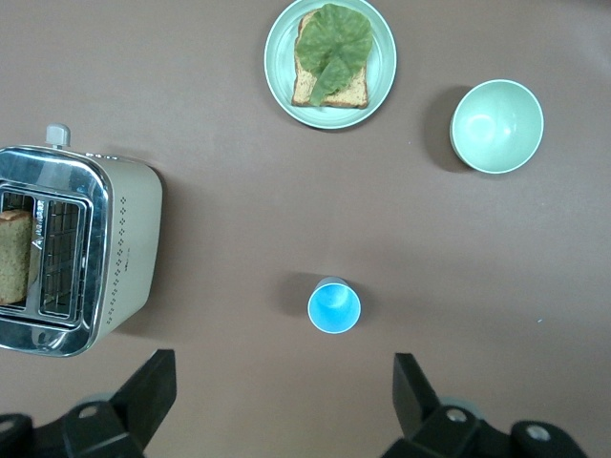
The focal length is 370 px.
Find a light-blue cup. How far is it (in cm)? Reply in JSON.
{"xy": [334, 305], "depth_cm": 61.0}
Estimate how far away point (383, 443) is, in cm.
66.4
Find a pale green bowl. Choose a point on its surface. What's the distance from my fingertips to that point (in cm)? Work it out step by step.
Where the fingertips would meet: at (285, 372), depth ~ 16.4 cm
Pale green bowl: at (497, 119), depth ~ 57.7 cm
Forward = object depth - fingertip depth = 57.7 - 16.4 = 41.3 cm
Right of the fingertips ~ 30.8 cm
Down from the fingertips ~ -24.0 cm
Total distance = sqrt(forward**2 + right**2 + down**2) = sqrt(41.3**2 + 30.8**2 + (-24.0)**2) = 56.8 cm
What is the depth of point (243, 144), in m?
0.59
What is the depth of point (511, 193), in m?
0.61
